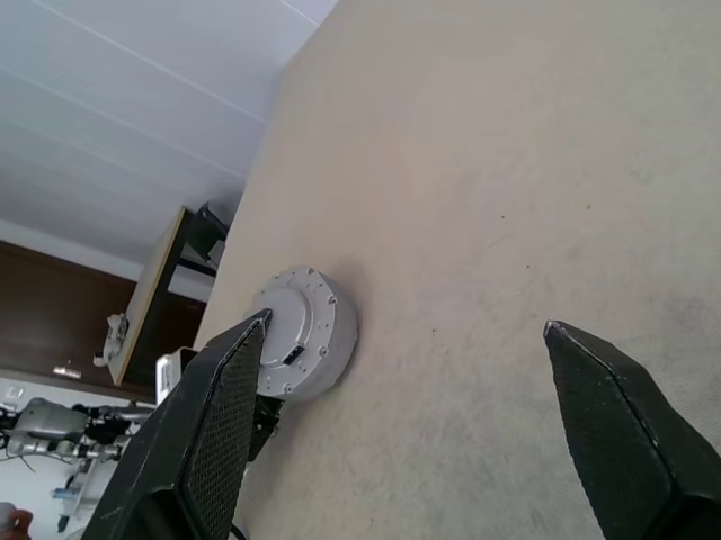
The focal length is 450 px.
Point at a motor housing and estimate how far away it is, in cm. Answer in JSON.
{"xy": [321, 339], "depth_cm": 27.8}
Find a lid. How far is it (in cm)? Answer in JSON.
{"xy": [291, 318], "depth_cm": 29.6}
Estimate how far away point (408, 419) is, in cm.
23.5
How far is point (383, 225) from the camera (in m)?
0.321
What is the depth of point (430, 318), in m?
0.248
